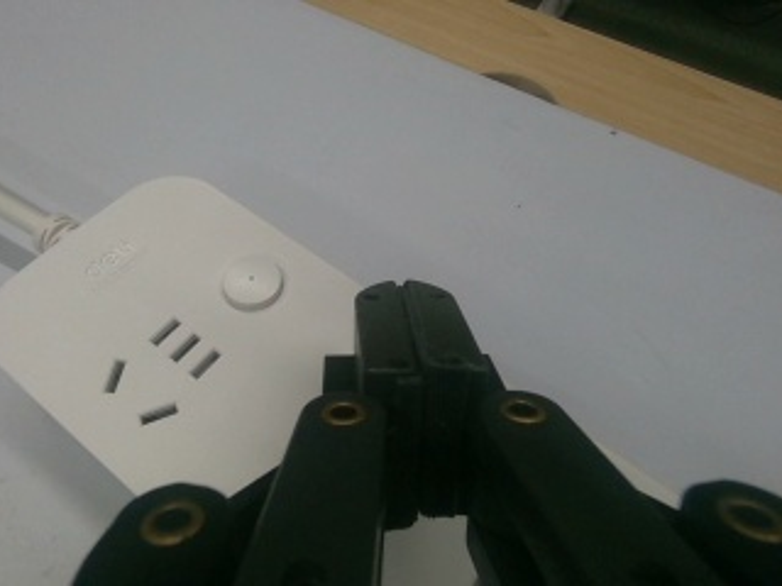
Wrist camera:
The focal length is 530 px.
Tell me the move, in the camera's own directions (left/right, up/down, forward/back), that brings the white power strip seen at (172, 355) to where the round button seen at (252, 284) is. 1.6 cm right, 1.6 cm up, 0.9 cm forward
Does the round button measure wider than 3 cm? no
